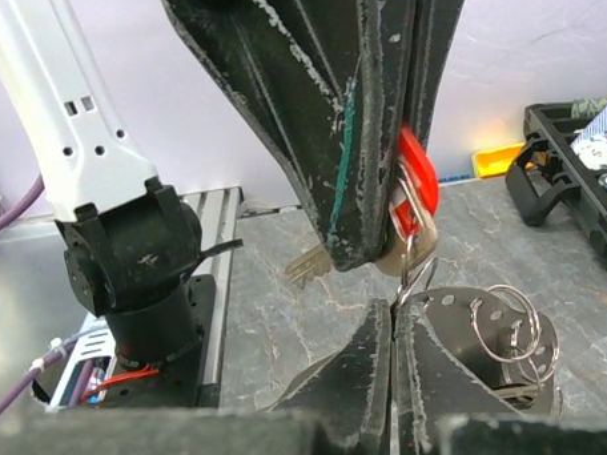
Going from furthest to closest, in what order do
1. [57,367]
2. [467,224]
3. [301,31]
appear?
[467,224]
[57,367]
[301,31]

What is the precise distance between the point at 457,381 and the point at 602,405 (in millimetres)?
346

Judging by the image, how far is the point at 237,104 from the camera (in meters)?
0.139

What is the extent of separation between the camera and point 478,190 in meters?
0.667

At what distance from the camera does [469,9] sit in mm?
672

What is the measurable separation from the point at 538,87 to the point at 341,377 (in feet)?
2.386

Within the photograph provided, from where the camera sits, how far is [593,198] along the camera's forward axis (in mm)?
497

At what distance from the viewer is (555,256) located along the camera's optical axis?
0.526m

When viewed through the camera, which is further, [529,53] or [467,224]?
[529,53]

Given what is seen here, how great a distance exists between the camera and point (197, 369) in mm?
464

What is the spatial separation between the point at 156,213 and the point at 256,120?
295 mm

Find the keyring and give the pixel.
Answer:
[537,330]

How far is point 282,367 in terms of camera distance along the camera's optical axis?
462 mm

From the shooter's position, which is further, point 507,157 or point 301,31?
point 507,157

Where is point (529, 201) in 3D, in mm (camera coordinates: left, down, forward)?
(-240, -28, 585)

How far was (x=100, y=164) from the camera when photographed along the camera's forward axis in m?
0.395

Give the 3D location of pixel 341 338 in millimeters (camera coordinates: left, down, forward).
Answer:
(-33, 92, 479)

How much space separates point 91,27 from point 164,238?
0.369 m
